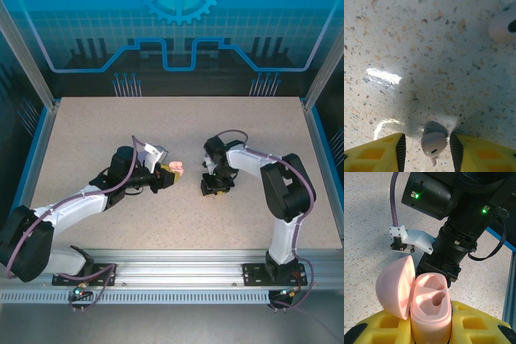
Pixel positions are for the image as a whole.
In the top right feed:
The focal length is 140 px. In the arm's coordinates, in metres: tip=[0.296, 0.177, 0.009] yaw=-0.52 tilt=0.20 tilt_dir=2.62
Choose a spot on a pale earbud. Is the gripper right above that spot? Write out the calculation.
Pale earbud: at (433, 141)
Where the gripper would land: (429, 139)
Offset right in the image ≈ 0.003 m
Offset up in the image ≈ 0.002 m
Image right, in the arm's axes = (cos(yaw), sin(yaw)) = (cos(-0.52), sin(-0.52)) = (0.868, -0.497)
Image up, in the arm's axes = (-sin(yaw), cos(yaw)) = (0.497, 0.868)
Move = offset right × image right + offset up × image up = 0.003 × (0.868, -0.497) + 0.002 × (0.497, 0.868) = (0.004, 0.000) m
Goal = tip + move = (0.296, 0.177) + (0.004, 0.000) = (0.300, 0.177) m
Length of the move = √(0.004² + 0.000²) = 0.004 m
Lined up (within 0.02 m)? 0.004 < 0.02, so yes
